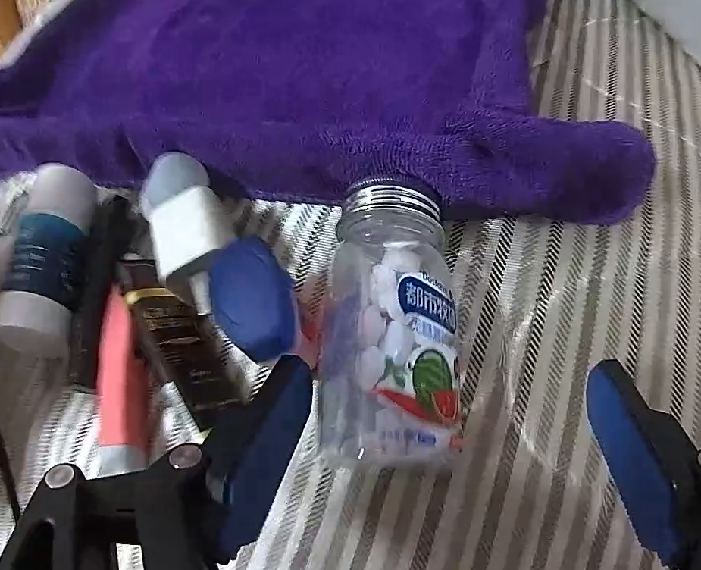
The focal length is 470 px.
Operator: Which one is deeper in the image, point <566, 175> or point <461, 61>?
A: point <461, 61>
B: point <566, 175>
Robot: A
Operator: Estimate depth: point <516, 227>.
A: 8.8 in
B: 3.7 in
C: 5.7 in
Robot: C
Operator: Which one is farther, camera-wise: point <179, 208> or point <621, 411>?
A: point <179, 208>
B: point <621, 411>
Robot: A
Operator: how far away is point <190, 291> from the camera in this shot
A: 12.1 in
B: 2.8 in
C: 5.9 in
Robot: C
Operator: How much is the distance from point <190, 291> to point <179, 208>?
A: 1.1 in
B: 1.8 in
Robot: A
